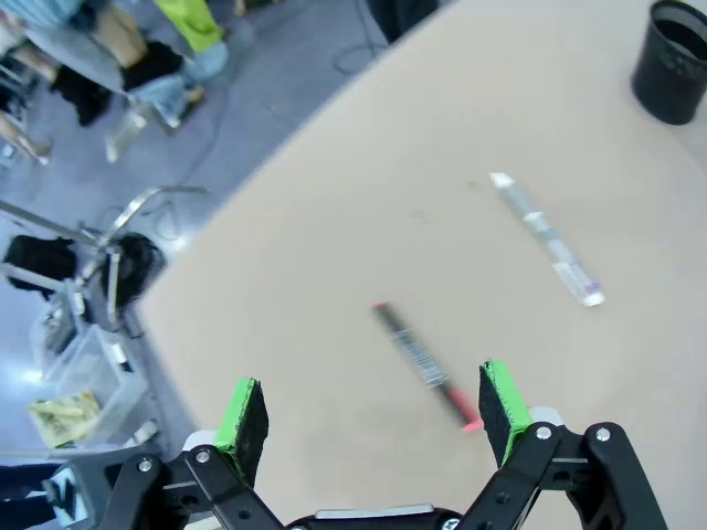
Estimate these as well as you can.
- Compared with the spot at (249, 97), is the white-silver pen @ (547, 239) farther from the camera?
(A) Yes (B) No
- (B)
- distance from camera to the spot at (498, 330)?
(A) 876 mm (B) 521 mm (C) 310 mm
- (C)
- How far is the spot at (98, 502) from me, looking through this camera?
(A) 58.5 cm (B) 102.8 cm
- (B)
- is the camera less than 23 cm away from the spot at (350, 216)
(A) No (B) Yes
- (A)
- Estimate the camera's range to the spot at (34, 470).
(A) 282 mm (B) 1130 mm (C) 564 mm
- (B)
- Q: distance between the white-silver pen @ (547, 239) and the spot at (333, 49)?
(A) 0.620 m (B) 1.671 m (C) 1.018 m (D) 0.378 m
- (B)
